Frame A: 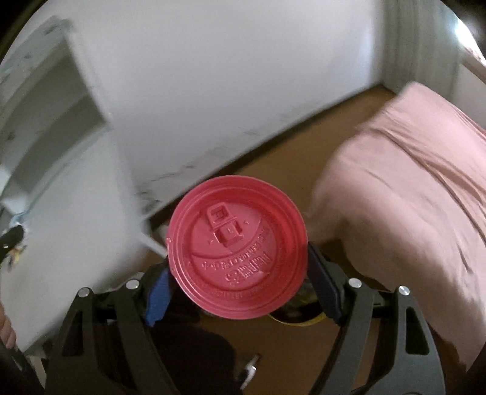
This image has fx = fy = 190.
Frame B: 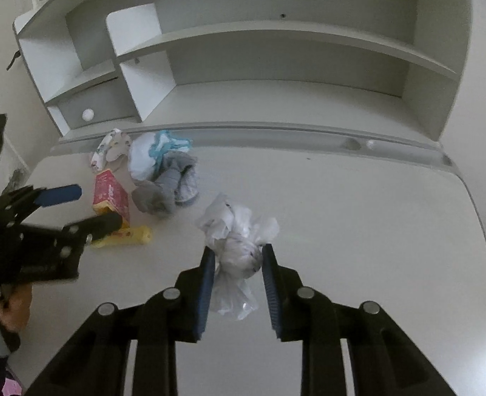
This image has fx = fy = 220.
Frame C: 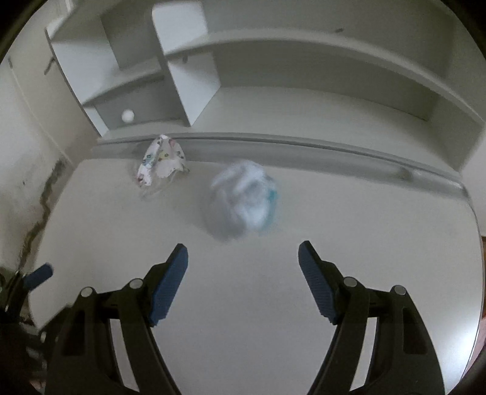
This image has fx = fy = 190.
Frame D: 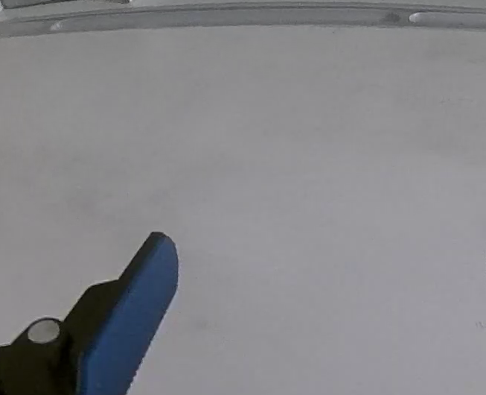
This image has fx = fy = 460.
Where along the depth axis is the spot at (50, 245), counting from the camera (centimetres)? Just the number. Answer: 28.8
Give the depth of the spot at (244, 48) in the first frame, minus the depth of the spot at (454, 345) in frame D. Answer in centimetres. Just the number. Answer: 41.2
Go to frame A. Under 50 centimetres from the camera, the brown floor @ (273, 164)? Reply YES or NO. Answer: NO.
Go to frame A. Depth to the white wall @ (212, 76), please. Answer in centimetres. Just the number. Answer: 63.8
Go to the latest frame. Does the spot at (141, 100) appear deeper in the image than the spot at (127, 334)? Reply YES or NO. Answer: YES.
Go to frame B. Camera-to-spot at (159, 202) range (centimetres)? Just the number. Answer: 17.3
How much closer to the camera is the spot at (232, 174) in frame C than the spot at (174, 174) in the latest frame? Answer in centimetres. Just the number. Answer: 17.0
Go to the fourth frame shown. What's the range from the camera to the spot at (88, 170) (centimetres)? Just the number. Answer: 33.0
